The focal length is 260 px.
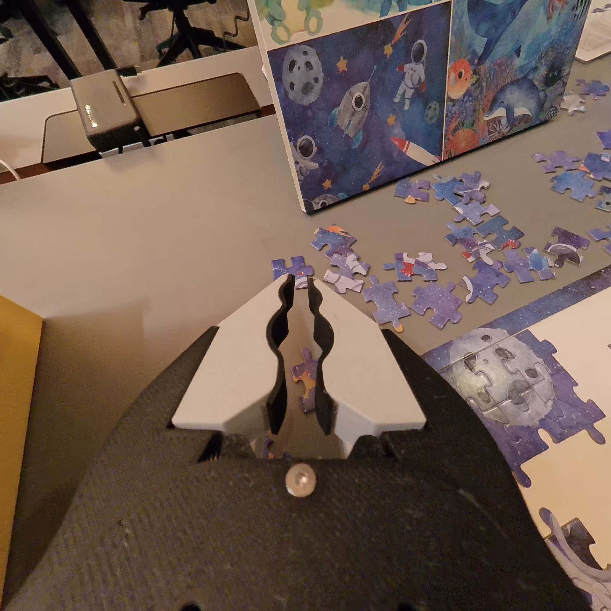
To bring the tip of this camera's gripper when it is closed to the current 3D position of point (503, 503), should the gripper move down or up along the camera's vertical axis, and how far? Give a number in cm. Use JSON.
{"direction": "down", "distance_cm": 5.4}

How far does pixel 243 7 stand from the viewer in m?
2.171

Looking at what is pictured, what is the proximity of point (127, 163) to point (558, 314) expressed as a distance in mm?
422

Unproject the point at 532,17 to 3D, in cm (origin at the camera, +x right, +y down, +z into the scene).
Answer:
(19.3, -24.5, 21.8)

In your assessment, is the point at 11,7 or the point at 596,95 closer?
the point at 596,95

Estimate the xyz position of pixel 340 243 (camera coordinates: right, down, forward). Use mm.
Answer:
(31, -54, 223)

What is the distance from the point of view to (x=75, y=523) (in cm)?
4.7

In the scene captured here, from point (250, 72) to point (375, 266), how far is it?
1.143 ft

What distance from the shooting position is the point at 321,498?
0.048m

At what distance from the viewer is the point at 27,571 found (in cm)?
13.8

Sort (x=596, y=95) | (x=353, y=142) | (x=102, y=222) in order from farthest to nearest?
(x=596, y=95), (x=102, y=222), (x=353, y=142)

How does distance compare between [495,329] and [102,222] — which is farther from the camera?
[102,222]

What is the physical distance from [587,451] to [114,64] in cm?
212.0

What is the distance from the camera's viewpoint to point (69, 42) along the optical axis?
1973 millimetres

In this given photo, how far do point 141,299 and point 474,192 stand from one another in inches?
12.24

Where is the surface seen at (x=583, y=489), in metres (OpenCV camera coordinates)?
(0.155, 0.103, 0.143)

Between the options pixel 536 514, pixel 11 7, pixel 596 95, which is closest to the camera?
pixel 536 514

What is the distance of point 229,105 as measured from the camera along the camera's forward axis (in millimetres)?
321

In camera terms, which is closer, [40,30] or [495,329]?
[495,329]

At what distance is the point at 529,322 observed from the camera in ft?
0.610

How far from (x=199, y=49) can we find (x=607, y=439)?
7.818 ft

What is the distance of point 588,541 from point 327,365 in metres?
0.183

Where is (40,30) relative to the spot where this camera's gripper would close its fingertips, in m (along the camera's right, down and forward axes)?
(-1.199, -1.231, 1.007)

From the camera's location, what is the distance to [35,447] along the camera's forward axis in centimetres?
16.3

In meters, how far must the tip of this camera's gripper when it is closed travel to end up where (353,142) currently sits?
0.145

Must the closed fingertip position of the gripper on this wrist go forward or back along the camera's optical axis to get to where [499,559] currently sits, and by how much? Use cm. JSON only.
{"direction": "back", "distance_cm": 11.2}

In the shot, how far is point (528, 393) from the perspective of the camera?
0.166 meters
